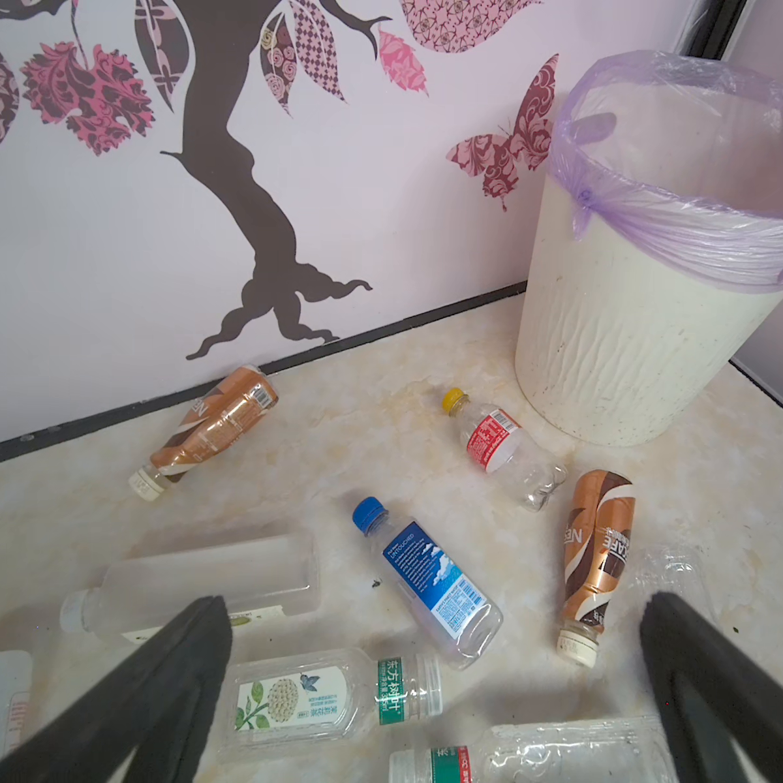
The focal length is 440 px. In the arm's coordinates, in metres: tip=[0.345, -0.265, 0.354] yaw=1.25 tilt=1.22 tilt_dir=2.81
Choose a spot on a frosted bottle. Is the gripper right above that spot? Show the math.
Frosted bottle: pixel (453, 610)
Going straight down, the gripper lands at: (412, 757)
Error right in the image ≈ 0.031 m
Error up in the image ≈ 0.087 m
Image right, in the arm's axes = (cos(yaw), sin(yaw)) = (cos(1.25), sin(1.25)) = (0.315, 0.949)
Image up, in the arm's axes = (-sin(yaw), cos(yaw)) = (-0.949, 0.315)
Move = error right × image right + error up × image up = 0.031 × (0.315, 0.949) + 0.087 × (-0.949, 0.315) = (-0.073, 0.057) m
Goal = tip + move = (0.345, -0.265) + (-0.073, 0.057) = (0.272, -0.208) m
Length of the move = √((-0.073)² + 0.057²) = 0.093 m
Lined up (within 0.02 m)? 0.093 ≥ 0.02, so no
